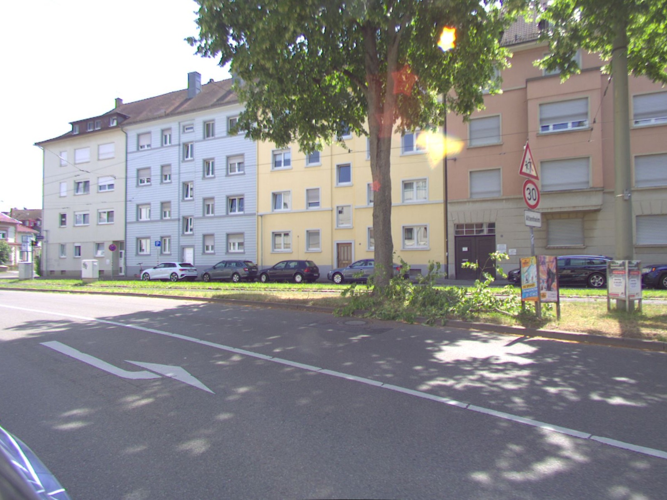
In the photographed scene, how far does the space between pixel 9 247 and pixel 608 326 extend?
96120 mm

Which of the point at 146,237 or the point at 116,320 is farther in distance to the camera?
the point at 146,237

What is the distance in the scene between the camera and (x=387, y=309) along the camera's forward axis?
9409 mm

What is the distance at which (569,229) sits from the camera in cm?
2266

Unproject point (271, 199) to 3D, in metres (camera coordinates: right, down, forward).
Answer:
(-4.65, -3.71, 31.60)

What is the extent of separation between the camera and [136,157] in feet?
126

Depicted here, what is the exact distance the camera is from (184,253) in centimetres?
3592

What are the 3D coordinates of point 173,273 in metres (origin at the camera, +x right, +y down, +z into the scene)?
(-11.26, 1.63, 29.98)

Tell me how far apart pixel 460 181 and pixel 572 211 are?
6462 millimetres

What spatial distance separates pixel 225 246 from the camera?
110 feet

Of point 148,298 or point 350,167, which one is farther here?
point 350,167

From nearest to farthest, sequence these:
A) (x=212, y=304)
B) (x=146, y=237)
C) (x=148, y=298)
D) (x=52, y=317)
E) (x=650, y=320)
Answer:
(x=650, y=320) → (x=52, y=317) → (x=212, y=304) → (x=148, y=298) → (x=146, y=237)

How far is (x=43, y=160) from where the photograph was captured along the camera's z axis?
146 ft

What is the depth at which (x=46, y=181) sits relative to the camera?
44.3 metres

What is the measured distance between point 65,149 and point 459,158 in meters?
39.1

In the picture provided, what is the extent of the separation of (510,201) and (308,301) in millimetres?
17199

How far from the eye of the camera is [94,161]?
135ft

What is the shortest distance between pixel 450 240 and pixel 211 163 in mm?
20547

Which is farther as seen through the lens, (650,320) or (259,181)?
(259,181)

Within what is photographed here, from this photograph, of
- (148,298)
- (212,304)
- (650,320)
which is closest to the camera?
(650,320)

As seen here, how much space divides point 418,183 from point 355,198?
439 cm

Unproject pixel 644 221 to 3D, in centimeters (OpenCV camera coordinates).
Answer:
(1633, -145, 2110)

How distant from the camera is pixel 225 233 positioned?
33.5m
